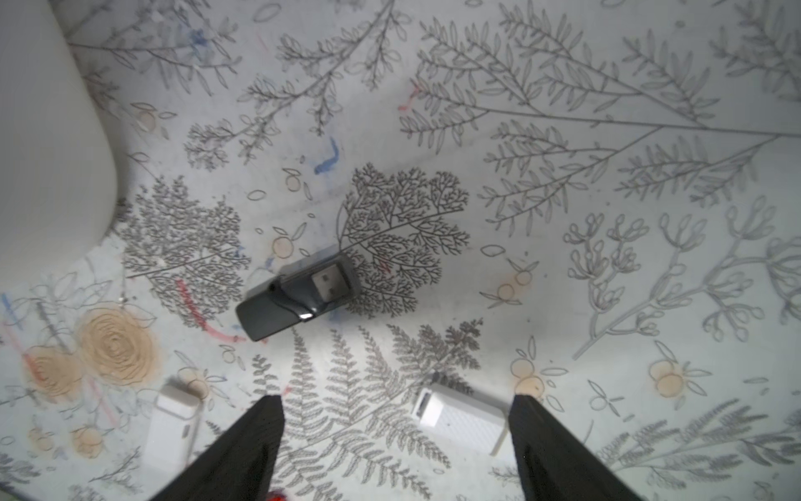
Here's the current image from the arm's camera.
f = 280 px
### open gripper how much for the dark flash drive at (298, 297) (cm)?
2.1 centimetres

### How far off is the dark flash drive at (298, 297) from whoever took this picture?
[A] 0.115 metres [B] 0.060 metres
[A] 0.115 metres

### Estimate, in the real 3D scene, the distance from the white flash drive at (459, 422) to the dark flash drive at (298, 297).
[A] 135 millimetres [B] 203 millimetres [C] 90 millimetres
[C] 90 millimetres

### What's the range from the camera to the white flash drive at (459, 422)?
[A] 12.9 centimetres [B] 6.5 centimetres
[A] 12.9 centimetres

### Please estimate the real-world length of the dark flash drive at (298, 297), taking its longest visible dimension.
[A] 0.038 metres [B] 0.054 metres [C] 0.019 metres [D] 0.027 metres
[B] 0.054 metres

